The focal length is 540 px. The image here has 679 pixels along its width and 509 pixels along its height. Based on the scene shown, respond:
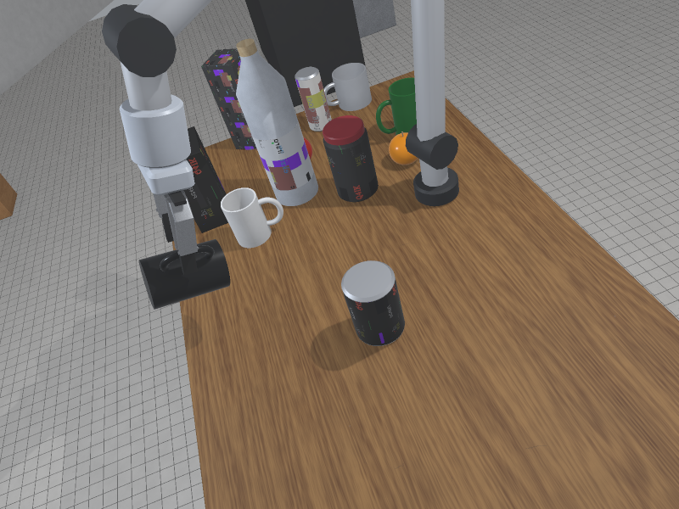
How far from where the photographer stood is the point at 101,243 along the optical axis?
2467 mm

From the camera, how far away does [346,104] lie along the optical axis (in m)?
1.240

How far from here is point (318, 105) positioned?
3.832 feet

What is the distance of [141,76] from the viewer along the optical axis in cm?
57.1

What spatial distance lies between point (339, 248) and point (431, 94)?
0.298 m

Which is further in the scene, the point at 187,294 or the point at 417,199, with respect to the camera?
the point at 417,199

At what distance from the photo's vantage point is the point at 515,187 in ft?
3.109

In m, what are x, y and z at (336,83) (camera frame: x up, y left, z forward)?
(0.387, 0.007, 1.214)

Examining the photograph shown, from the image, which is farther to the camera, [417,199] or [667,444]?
[417,199]

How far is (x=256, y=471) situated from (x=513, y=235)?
1.737ft

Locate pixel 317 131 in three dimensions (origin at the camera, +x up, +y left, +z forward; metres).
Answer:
(0.279, 0.051, 1.213)

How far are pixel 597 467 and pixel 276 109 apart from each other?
0.695 meters

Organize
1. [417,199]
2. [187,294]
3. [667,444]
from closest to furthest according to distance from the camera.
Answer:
1. [667,444]
2. [187,294]
3. [417,199]

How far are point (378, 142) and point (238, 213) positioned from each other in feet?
1.208

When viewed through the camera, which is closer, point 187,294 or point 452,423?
point 452,423

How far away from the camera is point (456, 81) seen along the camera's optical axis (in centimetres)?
278.3

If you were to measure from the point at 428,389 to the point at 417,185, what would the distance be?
0.389 metres

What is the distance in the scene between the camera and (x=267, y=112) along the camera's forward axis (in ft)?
2.962

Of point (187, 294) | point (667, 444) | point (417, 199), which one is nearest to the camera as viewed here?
point (667, 444)

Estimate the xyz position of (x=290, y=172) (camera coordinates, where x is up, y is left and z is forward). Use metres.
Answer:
(0.152, 0.090, 0.993)

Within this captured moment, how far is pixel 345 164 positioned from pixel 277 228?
0.598 feet

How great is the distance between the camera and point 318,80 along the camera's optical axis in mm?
1138

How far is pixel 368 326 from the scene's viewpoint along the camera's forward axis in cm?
74.2
